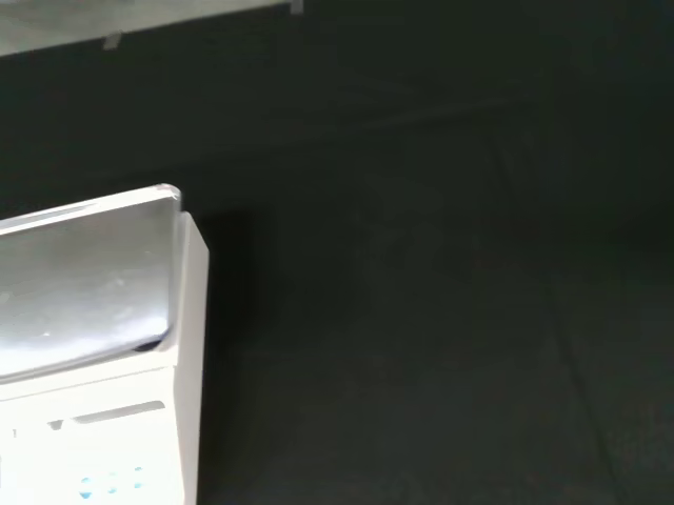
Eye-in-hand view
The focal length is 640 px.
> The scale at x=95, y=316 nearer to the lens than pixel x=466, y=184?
yes
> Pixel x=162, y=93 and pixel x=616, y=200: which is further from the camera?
pixel x=162, y=93
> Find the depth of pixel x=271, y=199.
605 millimeters
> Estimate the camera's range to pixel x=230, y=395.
465 millimeters
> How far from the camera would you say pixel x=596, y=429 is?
400 millimeters
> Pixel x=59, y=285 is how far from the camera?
467 millimeters
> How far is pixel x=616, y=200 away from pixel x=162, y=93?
522 millimeters
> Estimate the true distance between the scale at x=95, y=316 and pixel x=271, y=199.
215 millimeters
